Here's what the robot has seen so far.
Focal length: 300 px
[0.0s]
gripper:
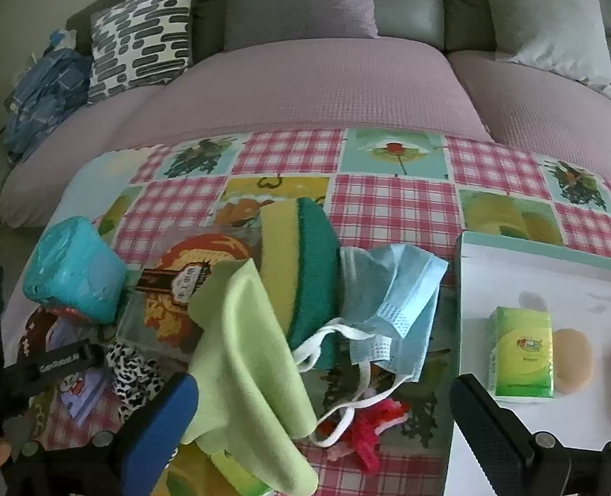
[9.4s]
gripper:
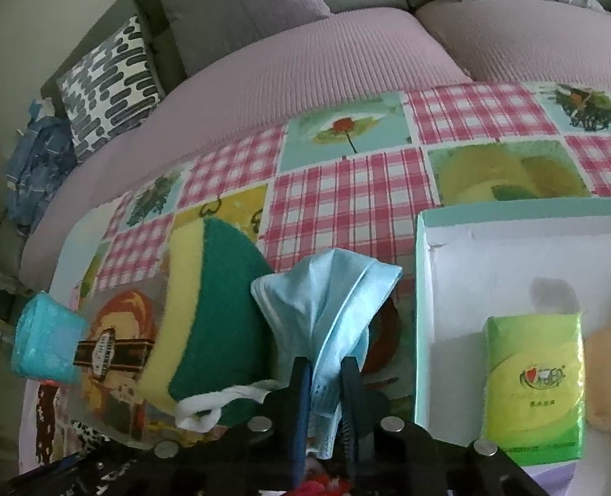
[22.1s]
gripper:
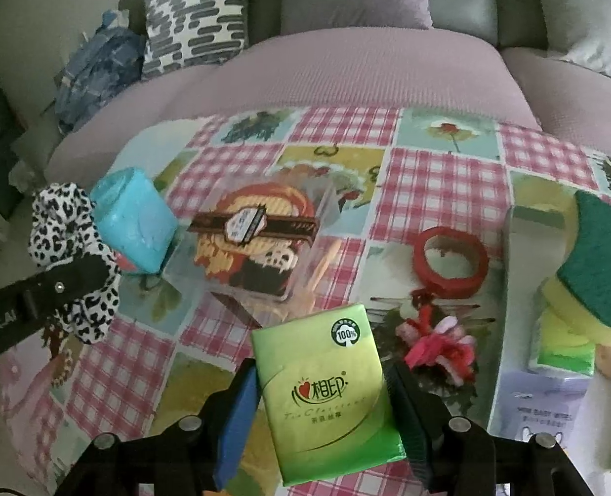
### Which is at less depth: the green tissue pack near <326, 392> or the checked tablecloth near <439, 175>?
The green tissue pack.

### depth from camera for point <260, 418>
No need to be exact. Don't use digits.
Seventeen centimetres.

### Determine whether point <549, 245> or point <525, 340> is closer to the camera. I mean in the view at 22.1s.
Point <525, 340>.

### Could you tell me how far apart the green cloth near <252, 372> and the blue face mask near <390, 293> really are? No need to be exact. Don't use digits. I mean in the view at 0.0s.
Nine centimetres.

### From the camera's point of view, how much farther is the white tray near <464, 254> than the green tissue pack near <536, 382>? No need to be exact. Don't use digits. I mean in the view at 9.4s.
Seven centimetres.

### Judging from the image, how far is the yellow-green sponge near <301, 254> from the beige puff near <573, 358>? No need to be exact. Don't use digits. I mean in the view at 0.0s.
Twenty centimetres.

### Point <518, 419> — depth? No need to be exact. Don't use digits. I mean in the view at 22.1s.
Twelve centimetres.

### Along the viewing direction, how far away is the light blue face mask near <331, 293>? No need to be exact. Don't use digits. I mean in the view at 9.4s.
Thirteen centimetres.

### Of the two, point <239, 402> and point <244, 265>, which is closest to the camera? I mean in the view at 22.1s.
Point <239, 402>.

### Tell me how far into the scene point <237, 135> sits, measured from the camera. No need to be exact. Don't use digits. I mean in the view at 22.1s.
Thirty-nine centimetres.

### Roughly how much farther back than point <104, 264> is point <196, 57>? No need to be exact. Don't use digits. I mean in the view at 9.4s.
Thirty-four centimetres.

